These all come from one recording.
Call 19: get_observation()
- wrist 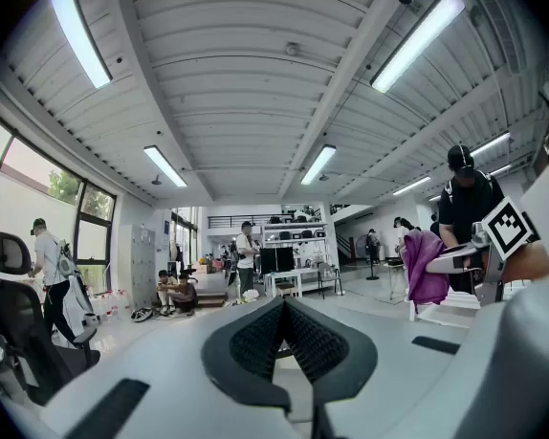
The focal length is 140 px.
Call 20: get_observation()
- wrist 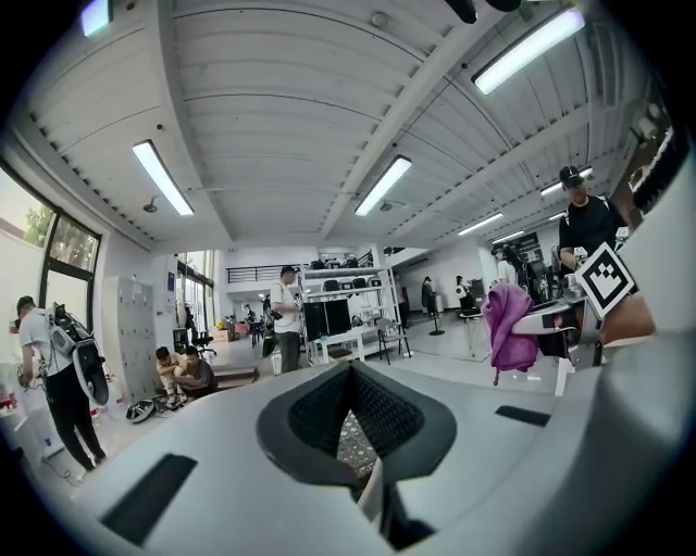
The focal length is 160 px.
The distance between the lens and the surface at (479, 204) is 313 cm.
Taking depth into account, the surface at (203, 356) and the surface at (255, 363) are 177 cm apart.
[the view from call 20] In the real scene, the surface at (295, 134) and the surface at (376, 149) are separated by 89 cm, point to point.
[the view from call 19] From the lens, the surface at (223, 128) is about 188 cm away.
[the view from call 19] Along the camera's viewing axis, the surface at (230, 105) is 152 cm out.
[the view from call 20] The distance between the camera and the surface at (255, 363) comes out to 296 cm.
